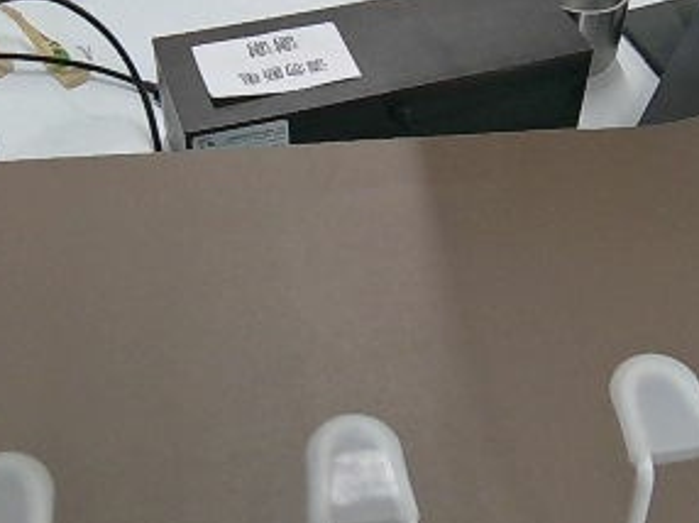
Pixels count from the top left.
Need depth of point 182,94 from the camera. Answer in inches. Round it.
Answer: 23 in.
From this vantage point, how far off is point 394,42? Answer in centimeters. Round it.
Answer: 61 cm.
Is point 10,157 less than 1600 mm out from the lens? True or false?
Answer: True.
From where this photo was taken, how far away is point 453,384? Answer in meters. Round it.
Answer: 0.42 m.
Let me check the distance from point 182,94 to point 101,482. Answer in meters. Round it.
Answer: 0.25 m.
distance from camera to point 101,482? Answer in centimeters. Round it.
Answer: 39 cm.
